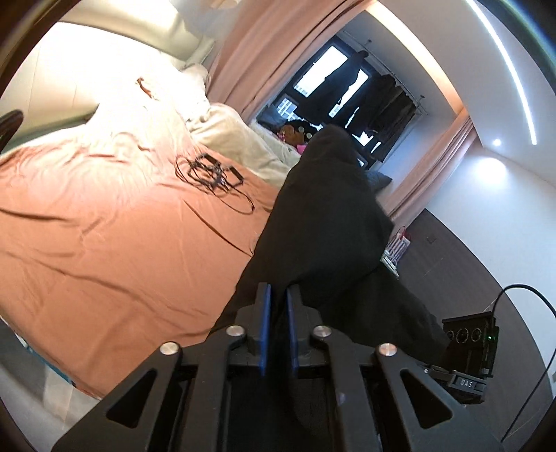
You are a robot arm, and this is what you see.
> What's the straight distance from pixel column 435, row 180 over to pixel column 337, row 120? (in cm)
My estimate is 138.1 centimeters.
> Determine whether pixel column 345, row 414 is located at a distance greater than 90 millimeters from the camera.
No.
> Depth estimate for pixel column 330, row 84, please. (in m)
About 1.669 meters.
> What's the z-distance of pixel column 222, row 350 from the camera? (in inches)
Roughly 2.5 inches from the viewpoint.
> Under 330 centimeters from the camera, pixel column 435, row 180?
Yes.
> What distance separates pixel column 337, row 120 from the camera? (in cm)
Estimated at 231.3 centimeters.
